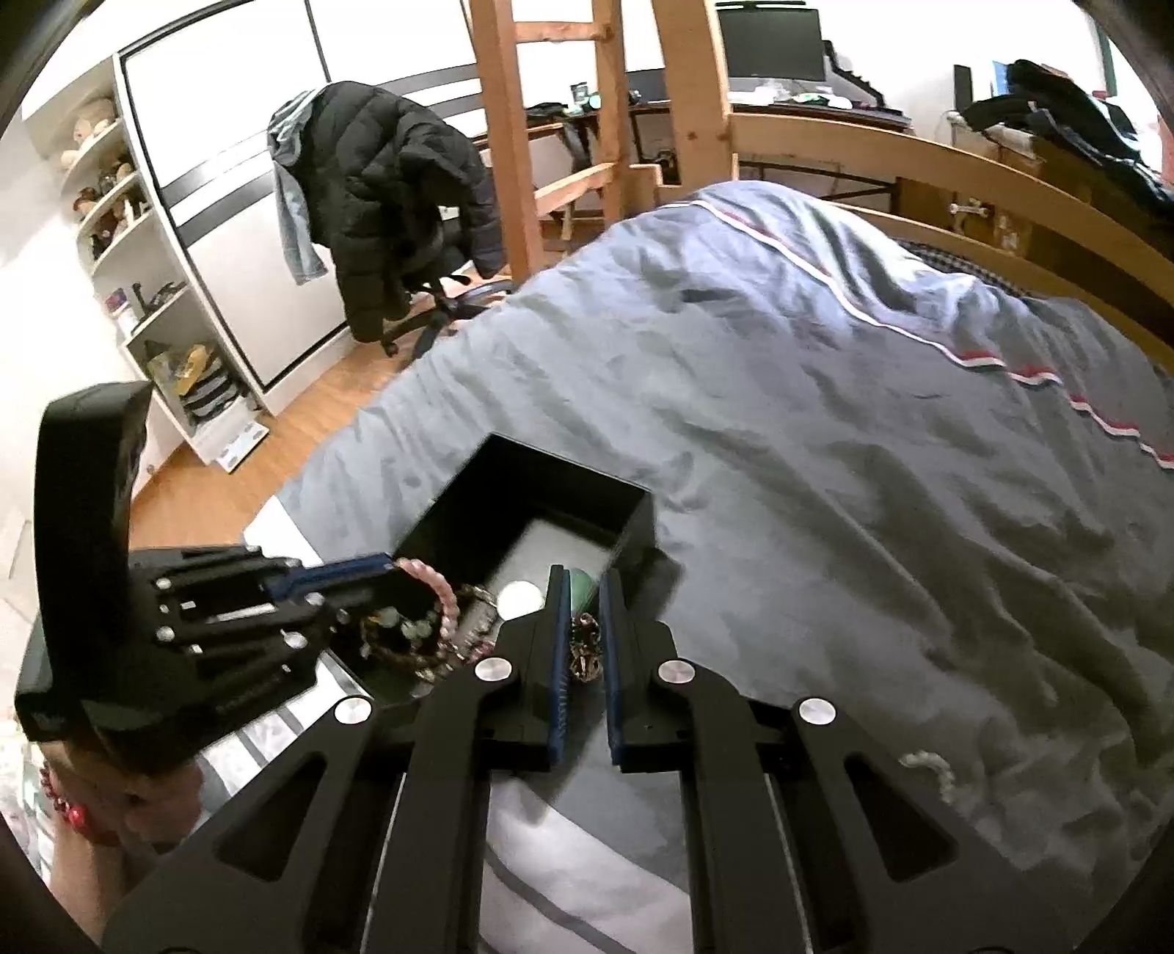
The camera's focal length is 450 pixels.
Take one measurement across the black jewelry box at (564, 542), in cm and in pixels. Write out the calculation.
True size ≈ 15.3 cm
Endpoints: (438, 497), (669, 581)
Apparent size = sqrt((669 - 438)^2 + (581 - 497)^2) = 246 px
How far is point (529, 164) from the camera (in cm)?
50.2
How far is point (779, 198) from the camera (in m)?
0.429
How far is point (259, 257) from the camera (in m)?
1.355
